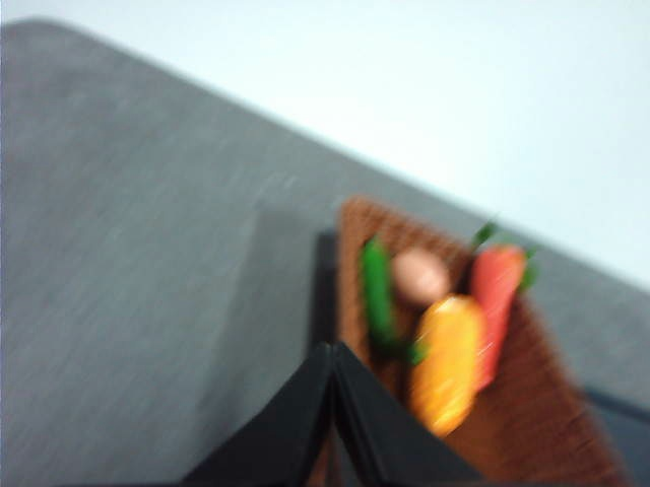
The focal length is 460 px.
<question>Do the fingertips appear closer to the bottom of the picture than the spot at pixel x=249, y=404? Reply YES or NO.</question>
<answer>NO.</answer>
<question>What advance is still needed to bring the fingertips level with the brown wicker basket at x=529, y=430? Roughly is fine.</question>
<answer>Around 16 cm forward.</answer>
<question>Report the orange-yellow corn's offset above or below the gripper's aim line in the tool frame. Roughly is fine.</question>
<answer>You need 12 cm down.</answer>
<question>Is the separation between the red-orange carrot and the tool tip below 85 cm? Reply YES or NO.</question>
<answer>YES</answer>
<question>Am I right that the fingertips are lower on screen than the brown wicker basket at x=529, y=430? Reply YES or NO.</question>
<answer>NO.</answer>
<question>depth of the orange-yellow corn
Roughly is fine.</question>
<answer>Close to 30 cm.</answer>
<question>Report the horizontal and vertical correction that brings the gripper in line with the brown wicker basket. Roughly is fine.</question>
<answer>Move the gripper 14 cm right and 17 cm down.</answer>
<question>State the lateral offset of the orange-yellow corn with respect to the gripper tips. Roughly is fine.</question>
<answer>Roughly 7 cm right.</answer>
